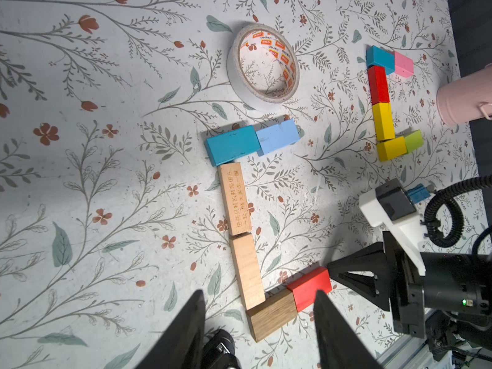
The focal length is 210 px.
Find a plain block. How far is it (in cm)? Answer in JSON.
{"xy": [235, 144], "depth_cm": 23.5}
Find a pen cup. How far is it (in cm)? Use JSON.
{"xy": [482, 95], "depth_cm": 39.9}
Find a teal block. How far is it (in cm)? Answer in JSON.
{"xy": [377, 56], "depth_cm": 35.9}
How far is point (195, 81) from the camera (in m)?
0.233
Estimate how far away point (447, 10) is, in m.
0.518
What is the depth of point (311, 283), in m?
0.268
